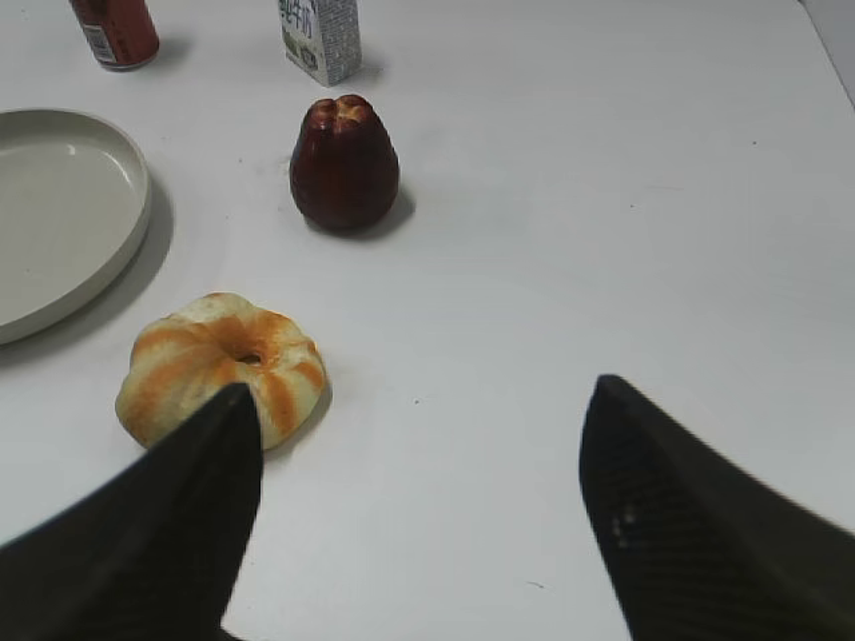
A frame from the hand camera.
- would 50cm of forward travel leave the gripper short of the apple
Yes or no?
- no
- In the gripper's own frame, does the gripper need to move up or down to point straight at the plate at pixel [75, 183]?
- down
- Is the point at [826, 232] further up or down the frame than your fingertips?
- up
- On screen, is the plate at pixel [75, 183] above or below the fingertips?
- above
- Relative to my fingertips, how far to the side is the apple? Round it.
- left 4cm
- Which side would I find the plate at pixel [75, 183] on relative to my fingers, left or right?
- left
